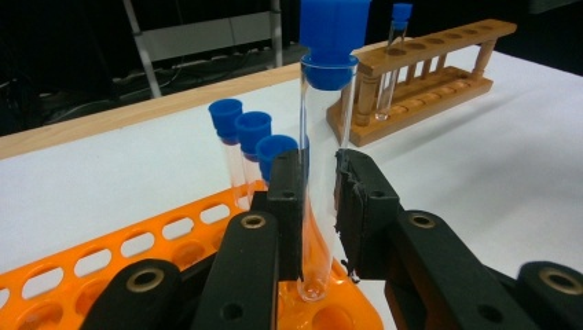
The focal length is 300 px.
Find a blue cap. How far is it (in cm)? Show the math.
Pixel: (253, 121)
Opposite edges: (253, 112), (253, 154)
Size in the image = 154 − 112 = 42 px
Real size ≈ 2.0 cm
Distance = focal length × real size / size in the image = 300 × 2.0 / 42 = 14.3 cm
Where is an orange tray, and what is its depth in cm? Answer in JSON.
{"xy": [72, 275], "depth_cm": 15.1}
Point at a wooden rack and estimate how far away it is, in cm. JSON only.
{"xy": [432, 91], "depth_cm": 37.8}
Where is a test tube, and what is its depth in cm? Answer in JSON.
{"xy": [226, 109], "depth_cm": 14.4}
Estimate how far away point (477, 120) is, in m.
0.350
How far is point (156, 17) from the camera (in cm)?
165.3
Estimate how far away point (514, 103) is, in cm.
37.9
